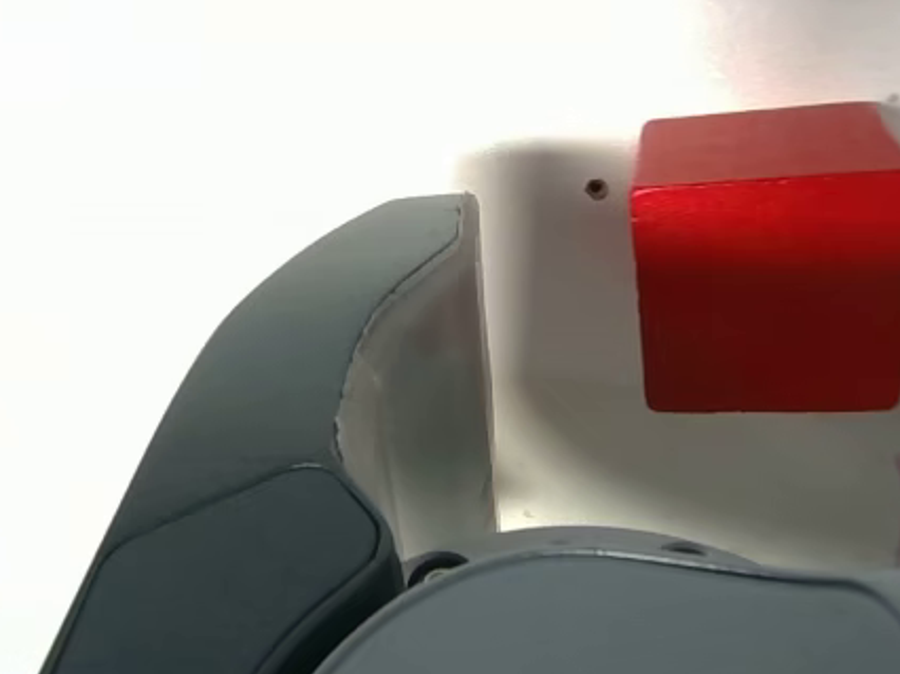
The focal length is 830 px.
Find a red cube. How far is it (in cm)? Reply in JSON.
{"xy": [770, 292], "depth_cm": 12.6}
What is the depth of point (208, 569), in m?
0.068
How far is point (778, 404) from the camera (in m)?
0.133
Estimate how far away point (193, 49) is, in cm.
17.5
